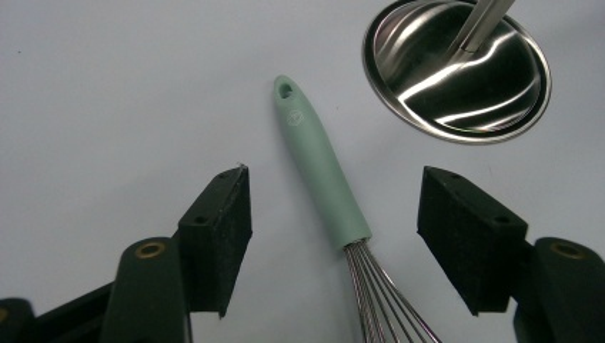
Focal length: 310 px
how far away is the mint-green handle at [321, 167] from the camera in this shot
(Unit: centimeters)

18.0

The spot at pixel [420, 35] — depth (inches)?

9.7

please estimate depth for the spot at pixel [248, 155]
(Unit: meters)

0.207

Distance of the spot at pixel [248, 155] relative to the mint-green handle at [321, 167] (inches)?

2.2

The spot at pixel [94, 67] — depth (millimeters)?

229

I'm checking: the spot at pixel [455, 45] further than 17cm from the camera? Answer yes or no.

Yes.

